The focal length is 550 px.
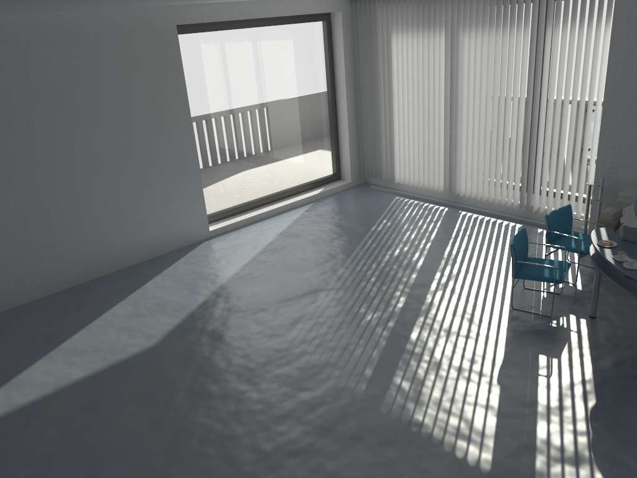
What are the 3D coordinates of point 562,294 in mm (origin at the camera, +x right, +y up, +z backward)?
(2592, -586, -5872)

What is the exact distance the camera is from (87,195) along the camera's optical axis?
6.86m

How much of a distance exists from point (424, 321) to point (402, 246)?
193 centimetres

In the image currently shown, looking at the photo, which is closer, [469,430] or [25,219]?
[469,430]

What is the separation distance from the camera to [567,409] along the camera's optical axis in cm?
424

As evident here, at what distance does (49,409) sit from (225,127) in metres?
4.88

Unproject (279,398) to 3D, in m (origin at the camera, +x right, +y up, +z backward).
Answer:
(-0.33, -1.34, -4.62)

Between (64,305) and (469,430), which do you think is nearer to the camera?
(469,430)

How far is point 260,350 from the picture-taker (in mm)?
5321

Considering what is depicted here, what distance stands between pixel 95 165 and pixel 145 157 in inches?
25.9

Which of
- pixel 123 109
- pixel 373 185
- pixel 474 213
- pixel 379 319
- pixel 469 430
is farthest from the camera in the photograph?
pixel 373 185

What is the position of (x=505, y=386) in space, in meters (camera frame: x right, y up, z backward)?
(1.54, -1.21, -4.54)

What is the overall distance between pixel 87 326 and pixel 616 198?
6.23 m

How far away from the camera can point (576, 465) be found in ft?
12.2

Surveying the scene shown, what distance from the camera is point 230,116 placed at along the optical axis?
27.4 ft

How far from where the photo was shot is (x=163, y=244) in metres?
7.72

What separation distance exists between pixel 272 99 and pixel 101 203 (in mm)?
3246

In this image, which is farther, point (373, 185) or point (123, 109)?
point (373, 185)

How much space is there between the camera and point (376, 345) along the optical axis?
5.24 metres

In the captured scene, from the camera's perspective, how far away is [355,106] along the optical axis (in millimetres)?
9628

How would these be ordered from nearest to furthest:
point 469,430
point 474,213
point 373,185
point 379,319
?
point 469,430, point 379,319, point 474,213, point 373,185

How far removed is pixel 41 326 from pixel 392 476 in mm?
4312

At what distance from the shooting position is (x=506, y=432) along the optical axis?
406cm
